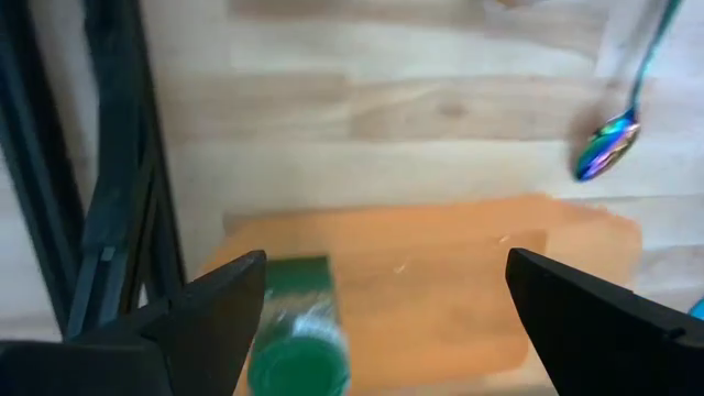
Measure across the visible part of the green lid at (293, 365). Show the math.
True span ≈ 4.1 cm
Endpoints: (251, 365), (347, 365)
Apparent span = 347 - 251 = 96 px
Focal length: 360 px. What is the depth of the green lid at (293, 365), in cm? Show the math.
Distance = focal length * true span / apparent span = 360 * 4.1 / 96 = 15.4 cm
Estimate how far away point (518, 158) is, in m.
0.249
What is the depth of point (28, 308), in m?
0.240
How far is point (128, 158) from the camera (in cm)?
17.4
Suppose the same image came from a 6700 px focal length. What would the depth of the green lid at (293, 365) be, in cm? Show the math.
Distance = focal length * true span / apparent span = 6700 * 4.1 / 96 = 286.1 cm
